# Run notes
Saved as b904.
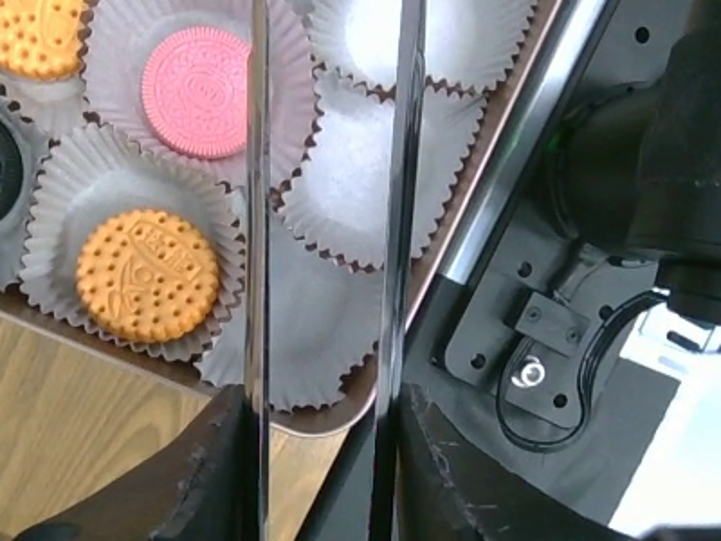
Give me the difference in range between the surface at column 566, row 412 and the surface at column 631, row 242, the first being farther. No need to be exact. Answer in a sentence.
The distance from the camera to the surface at column 566, row 412 exceeds that to the surface at column 631, row 242 by 100 mm.
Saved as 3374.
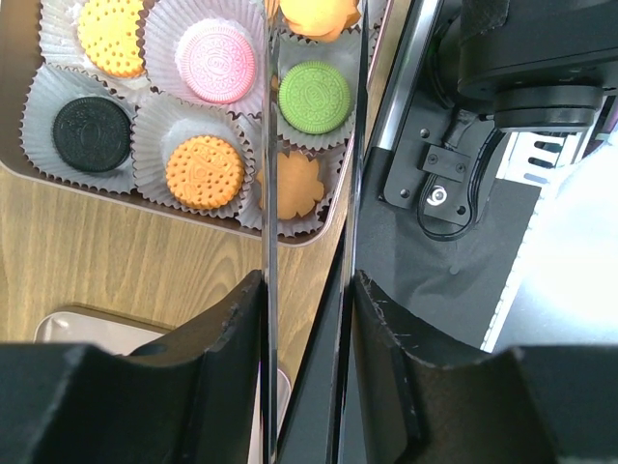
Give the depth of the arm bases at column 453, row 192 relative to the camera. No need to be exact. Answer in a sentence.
Seen from the camera, the arm bases at column 453, row 192 lies at a depth of 249 mm.
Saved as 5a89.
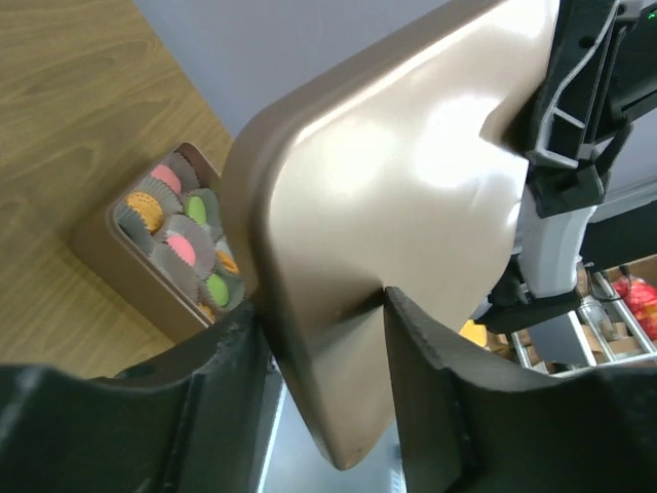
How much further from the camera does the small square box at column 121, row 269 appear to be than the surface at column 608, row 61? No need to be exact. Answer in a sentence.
The small square box at column 121, row 269 is farther from the camera than the surface at column 608, row 61 by 111 mm.
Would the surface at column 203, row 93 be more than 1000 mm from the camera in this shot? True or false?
False.
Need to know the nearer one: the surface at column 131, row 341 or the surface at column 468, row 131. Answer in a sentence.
In the depth comparison of the surface at column 131, row 341 and the surface at column 468, row 131, the closer one is the surface at column 468, row 131.
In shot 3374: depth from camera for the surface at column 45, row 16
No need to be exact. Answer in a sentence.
From the lens, the surface at column 45, row 16 is about 214 mm away.
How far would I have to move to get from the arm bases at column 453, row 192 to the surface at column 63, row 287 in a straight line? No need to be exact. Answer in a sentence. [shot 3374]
Taking depth into account, the arm bases at column 453, row 192 and the surface at column 63, row 287 are 282 mm apart.
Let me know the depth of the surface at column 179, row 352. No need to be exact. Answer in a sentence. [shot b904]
The surface at column 179, row 352 sits 240 mm from the camera.
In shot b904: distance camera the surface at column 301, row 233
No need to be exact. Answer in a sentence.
The z-distance from the camera to the surface at column 301, row 233 is 244 mm.
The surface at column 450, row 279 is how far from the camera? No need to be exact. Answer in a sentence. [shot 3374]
The range from the camera to the surface at column 450, row 279 is 268 mm.
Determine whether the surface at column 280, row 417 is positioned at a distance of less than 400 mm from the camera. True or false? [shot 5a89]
False.
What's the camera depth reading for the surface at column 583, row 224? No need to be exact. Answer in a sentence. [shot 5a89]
Along the camera's viewing axis, the surface at column 583, row 224 is 427 mm out.
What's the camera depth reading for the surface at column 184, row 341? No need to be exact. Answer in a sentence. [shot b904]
The camera is separated from the surface at column 184, row 341 by 241 mm.
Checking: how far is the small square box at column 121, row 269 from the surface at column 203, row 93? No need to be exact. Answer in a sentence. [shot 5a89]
The distance from the small square box at column 121, row 269 to the surface at column 203, row 93 is 443 mm.
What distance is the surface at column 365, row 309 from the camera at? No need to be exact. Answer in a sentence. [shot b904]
The distance from the camera to the surface at column 365, row 309 is 252 mm.
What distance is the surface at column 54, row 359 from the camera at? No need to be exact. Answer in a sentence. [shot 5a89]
Seen from the camera, the surface at column 54, row 359 lies at a depth of 319 mm.
